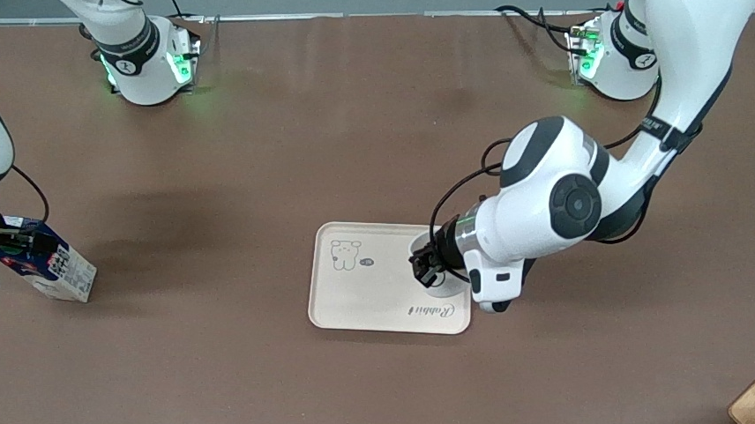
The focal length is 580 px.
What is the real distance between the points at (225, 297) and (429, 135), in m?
0.54
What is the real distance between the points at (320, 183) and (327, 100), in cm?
20.5
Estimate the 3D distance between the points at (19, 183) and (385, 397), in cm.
88.8
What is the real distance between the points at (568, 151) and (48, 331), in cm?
99.7
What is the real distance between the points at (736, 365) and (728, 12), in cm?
69.8
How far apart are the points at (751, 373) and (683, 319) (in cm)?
14.4
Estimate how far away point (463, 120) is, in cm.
125.4
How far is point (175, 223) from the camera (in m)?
1.19
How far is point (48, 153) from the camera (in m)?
1.25
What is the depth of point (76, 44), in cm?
135.1
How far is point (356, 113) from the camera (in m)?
1.25
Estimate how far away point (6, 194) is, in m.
1.21
